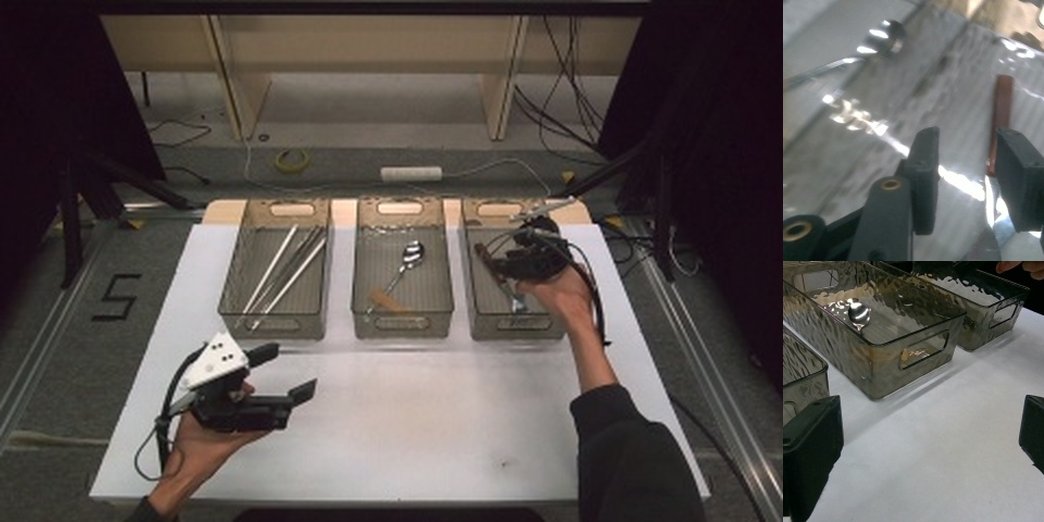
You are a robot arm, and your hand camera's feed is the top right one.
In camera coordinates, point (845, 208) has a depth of 19 cm.
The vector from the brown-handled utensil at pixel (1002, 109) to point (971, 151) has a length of 5 cm.
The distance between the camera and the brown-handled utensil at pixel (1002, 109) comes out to 20 cm.
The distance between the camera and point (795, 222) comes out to 6 cm.
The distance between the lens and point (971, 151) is 20 cm.
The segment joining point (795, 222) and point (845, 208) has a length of 13 cm.
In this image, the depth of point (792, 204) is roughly 16 cm.
